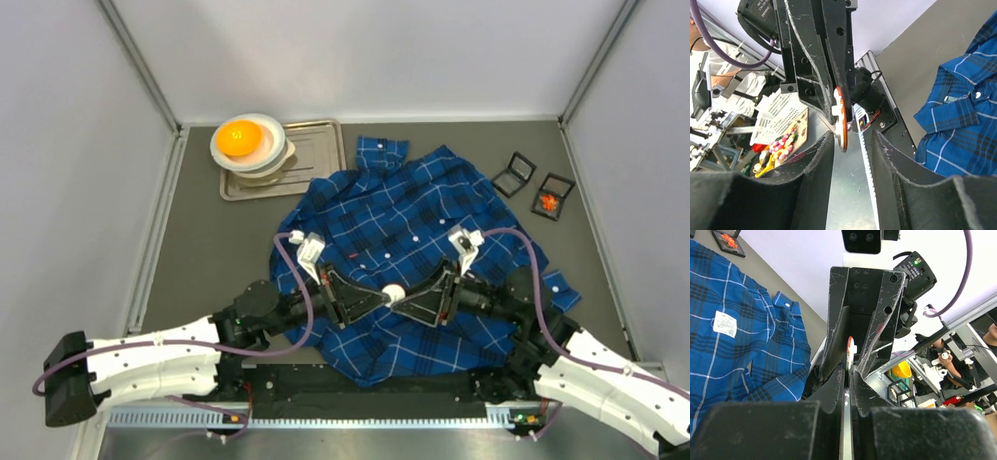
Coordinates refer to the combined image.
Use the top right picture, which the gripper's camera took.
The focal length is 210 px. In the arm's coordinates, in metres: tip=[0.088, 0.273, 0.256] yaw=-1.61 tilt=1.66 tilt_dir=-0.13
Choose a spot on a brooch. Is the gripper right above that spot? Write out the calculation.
Brooch: at (842, 122)
Spot straight below the gripper: (852, 133)
Gap right in the image ~ 0.008 m, after correcting for the viewing angle (in raw pixels, the point is left of the landing spot)
Gap up in the image ~ -0.006 m, after correcting for the viewing angle (in raw pixels, the point is above the landing spot)
Image right, in the arm's axes = (cos(yaw), sin(yaw)) = (cos(-1.61), sin(-1.61)) = (-0.039, -0.999)
Image up, in the arm's axes = (-sin(yaw), cos(yaw)) = (0.999, -0.039)
Move = gap right * image right + gap up * image up = 0.008 * (-0.039, -0.999) + (-0.006) * (0.999, -0.039) = (-0.006, -0.008) m
Goal = tip + move = (0.088, 0.273) + (-0.006, -0.008) = (0.082, 0.265) m
Distance to move = sqrt((-0.006)**2 + (-0.008)**2) = 0.010 m
Lined up (within 0.02 m)? 0.010 < 0.02, so yes
